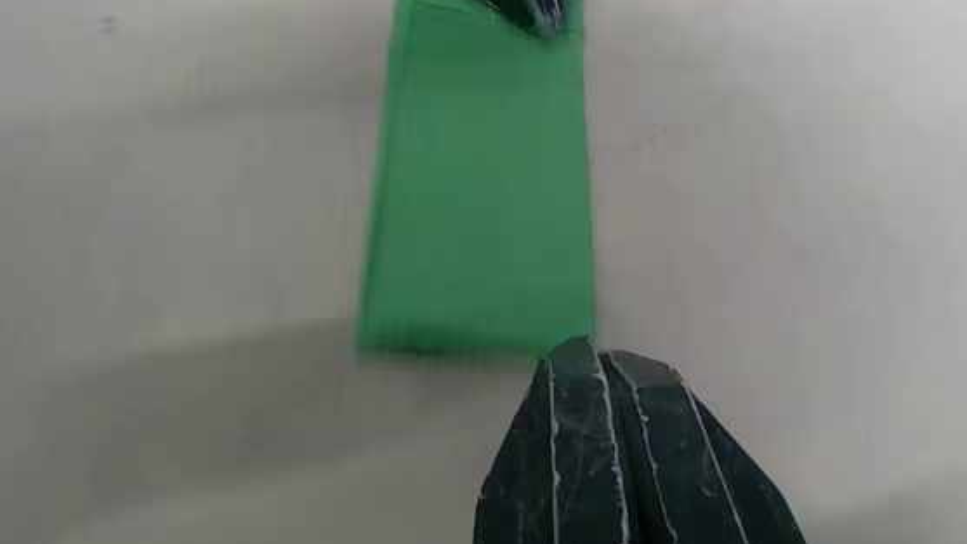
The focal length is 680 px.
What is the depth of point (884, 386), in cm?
11.2
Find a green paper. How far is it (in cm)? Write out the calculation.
Pixel: (480, 259)
Opposite edges: (379, 137), (584, 137)
Apparent size = 584 - 379 = 205 px
True size ≈ 3.6 cm
Distance from the camera = focal length · true size / apparent size = 680 · 3.6 / 205 = 11.9 cm
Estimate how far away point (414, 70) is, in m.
0.126
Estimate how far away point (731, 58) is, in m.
0.142
